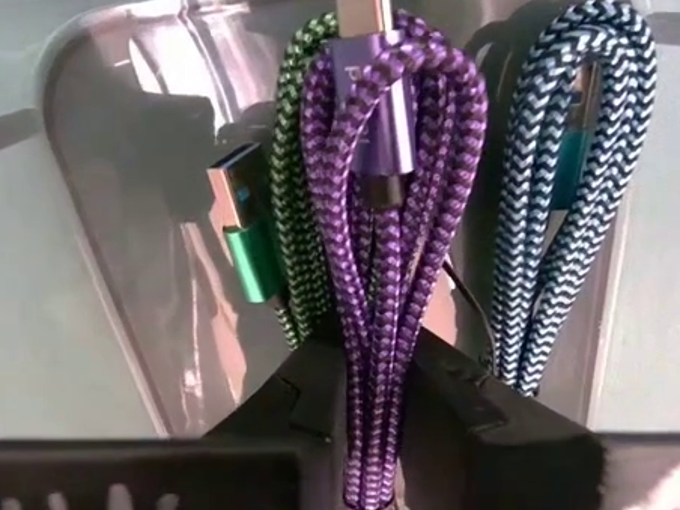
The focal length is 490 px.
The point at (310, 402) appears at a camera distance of 6.5 centimeters.
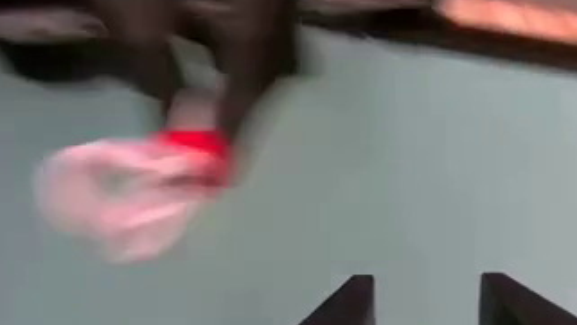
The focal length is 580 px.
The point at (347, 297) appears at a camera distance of 8.9 centimeters.
